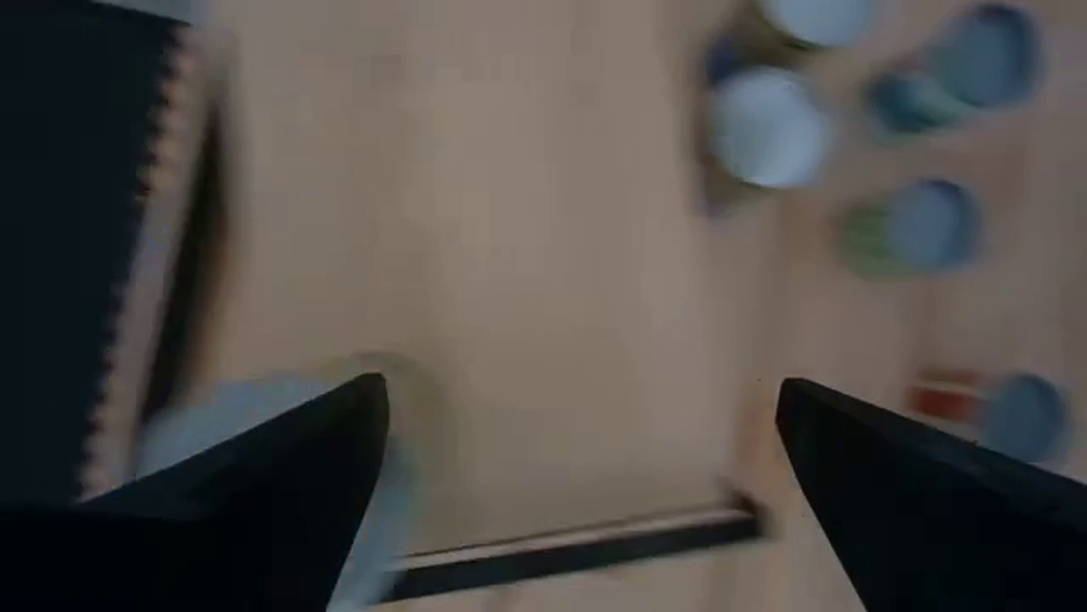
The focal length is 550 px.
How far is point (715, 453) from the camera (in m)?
0.244
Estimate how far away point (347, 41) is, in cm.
23.1
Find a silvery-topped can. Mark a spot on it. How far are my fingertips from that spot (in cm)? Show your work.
Where the fingertips would meet: at (597, 407), depth ≈ 11.0 cm
Silvery-topped can: at (972, 75), depth ≈ 33.7 cm
Ahead = object depth - fingertip depth = 33.7 - 11.0 = 22.7 cm
Right of the fingertips ≈ 25.4 cm
Down from the fingertips ≈ -16.5 cm
Straight-line distance = √(ahead² + right² + down²) = √(22.7² + 25.4² + (-16.5)²) = 37.9 cm
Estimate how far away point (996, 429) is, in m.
0.365
